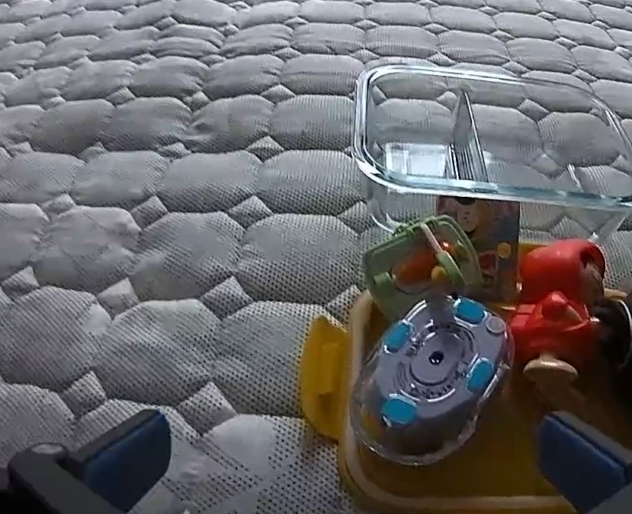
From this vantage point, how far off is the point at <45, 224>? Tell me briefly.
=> About 36.0 cm from the camera.
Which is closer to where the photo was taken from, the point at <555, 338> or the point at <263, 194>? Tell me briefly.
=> the point at <555, 338>
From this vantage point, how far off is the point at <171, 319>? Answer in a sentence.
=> I'd say 30.8 cm.
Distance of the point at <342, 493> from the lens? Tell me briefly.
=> Looks like 24.6 cm.
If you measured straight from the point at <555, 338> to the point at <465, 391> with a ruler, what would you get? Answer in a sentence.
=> They're about 5.3 cm apart.
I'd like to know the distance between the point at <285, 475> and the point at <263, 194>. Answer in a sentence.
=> My estimate is 19.2 cm.
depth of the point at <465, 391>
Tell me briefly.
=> 23.3 cm, roughly.
